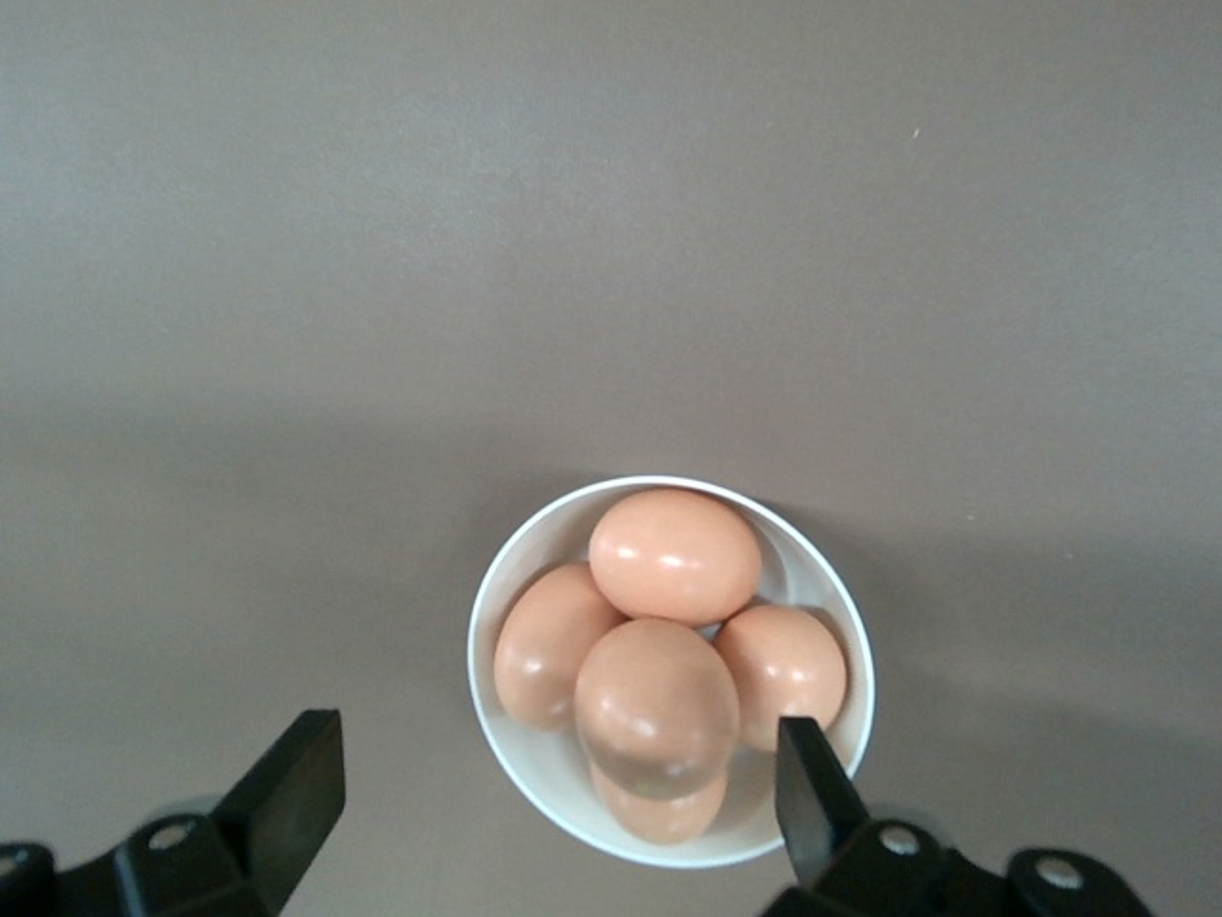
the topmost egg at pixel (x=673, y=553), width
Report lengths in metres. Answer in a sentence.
The real-world width of the topmost egg at pixel (x=673, y=553) is close to 0.049 metres.

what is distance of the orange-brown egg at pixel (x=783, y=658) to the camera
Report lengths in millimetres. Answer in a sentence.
The range from the camera to the orange-brown egg at pixel (x=783, y=658) is 202 millimetres.

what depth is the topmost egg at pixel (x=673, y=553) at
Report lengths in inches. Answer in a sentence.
The range from the camera to the topmost egg at pixel (x=673, y=553) is 8.0 inches.

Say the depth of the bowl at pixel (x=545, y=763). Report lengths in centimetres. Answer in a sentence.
The bowl at pixel (x=545, y=763) has a depth from the camera of 23.2 centimetres.

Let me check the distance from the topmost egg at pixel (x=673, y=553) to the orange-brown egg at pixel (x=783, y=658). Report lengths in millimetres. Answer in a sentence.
The orange-brown egg at pixel (x=783, y=658) lies at a distance from the topmost egg at pixel (x=673, y=553) of about 42 millimetres.

